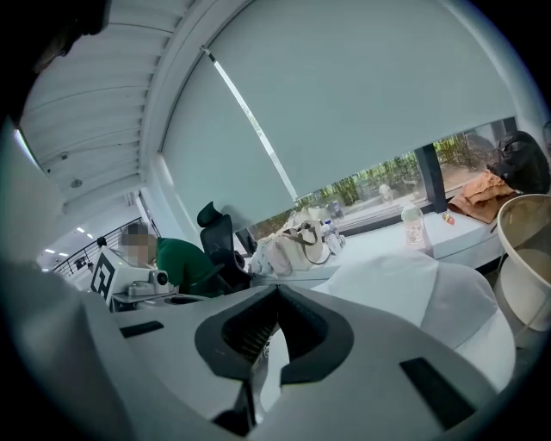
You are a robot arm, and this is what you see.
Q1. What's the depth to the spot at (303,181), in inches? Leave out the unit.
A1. 30.8

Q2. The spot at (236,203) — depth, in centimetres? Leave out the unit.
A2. 115.2

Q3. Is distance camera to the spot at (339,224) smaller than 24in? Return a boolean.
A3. False

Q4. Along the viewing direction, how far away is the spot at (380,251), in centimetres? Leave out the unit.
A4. 57.2

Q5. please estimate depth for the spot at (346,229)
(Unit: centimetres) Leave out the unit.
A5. 87.0

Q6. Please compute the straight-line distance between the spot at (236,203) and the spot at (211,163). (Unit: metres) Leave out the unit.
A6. 0.478

